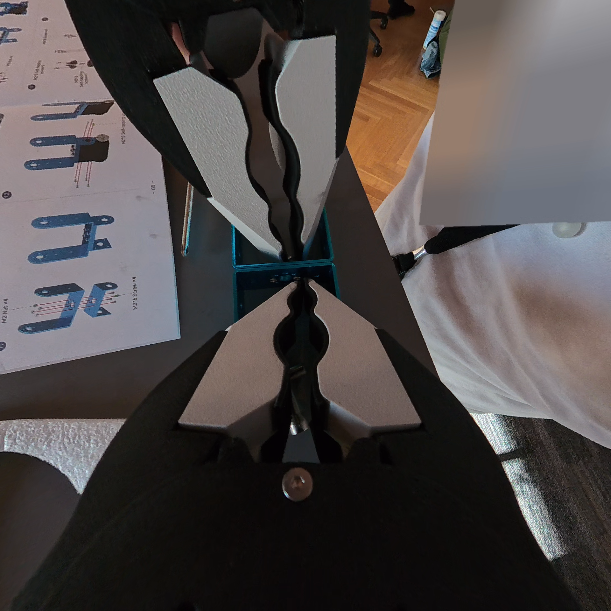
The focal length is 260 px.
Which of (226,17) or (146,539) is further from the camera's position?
(226,17)

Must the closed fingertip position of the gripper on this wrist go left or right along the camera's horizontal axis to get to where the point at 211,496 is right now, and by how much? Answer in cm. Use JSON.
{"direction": "left", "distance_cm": 1.7}

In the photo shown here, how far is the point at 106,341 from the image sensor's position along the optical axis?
0.146 metres

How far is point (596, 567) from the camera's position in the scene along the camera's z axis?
3.585ft

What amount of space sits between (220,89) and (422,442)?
0.124m

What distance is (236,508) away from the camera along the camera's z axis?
0.154 ft

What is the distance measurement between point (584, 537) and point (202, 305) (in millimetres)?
1906

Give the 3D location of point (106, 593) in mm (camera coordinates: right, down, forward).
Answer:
(-30, 43, 38)

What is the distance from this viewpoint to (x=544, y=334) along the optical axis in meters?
0.168

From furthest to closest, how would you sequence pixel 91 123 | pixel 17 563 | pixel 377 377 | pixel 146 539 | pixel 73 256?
pixel 91 123, pixel 73 256, pixel 17 563, pixel 377 377, pixel 146 539

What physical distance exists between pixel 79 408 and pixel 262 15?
0.623 ft

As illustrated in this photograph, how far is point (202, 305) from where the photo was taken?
156 millimetres

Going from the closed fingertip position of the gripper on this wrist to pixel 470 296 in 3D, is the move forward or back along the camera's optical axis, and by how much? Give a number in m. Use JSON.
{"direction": "forward", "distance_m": 0.060}

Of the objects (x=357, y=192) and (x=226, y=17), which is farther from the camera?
(x=357, y=192)

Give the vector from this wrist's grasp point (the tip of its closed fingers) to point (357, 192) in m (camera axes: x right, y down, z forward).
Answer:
(0.040, -0.070, 0.039)

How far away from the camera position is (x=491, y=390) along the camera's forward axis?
0.261 metres

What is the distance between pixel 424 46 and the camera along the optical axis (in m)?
2.121

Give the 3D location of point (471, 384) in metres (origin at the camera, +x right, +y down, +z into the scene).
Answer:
(0.175, 0.083, 0.270)

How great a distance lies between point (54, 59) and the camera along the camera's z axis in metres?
0.214

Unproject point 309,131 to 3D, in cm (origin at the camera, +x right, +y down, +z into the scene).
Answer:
(0.2, -7.3, 10.7)

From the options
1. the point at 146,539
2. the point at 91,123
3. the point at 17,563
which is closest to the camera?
the point at 146,539

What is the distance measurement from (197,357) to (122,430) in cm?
2.7

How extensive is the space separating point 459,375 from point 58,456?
1.018 feet

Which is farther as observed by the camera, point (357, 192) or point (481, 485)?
point (357, 192)

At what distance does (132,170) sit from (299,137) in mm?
140

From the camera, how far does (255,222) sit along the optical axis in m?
0.127

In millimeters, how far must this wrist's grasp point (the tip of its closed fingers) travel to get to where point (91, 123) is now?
194
